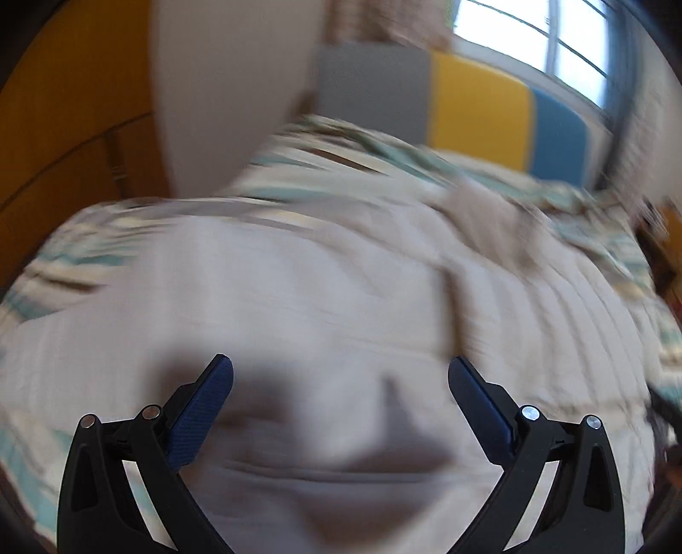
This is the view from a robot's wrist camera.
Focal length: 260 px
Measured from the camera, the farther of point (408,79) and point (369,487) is point (408,79).
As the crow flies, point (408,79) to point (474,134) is 27cm.
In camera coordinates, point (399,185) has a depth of 42cm.
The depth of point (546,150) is 64cm.
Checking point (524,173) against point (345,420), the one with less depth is point (345,420).
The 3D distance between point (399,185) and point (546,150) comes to 74cm.
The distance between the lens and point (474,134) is 66cm.
